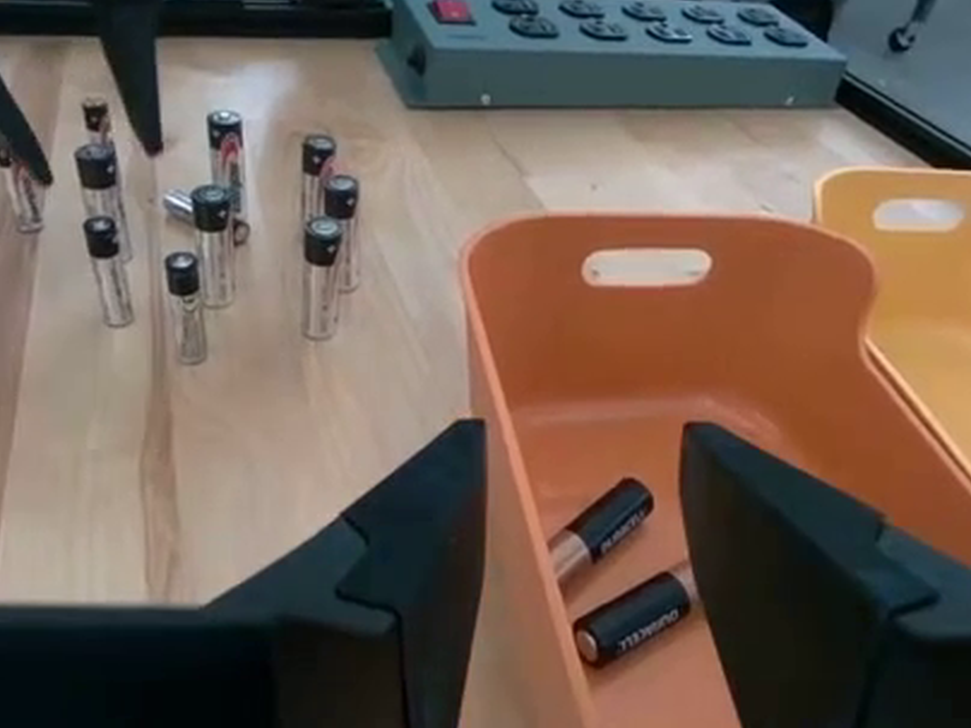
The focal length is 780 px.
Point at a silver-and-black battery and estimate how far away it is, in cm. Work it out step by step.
Location: (102, 234)
Edges: (97, 216), (119, 324)
Size in pixels = sqrt((119 - 97)**2 + (324 - 216)**2) = 110 px
Physical size ~ 4.2 cm
Depth = focal length * physical size / size in pixels = 780 * 4.2 / 110 = 29.8 cm
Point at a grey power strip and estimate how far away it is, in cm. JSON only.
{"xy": [491, 49], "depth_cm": 47.1}
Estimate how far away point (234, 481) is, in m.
0.245
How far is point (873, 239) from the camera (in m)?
0.326
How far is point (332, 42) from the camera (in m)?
0.544
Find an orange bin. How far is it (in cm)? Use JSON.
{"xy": [657, 342], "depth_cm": 28.0}
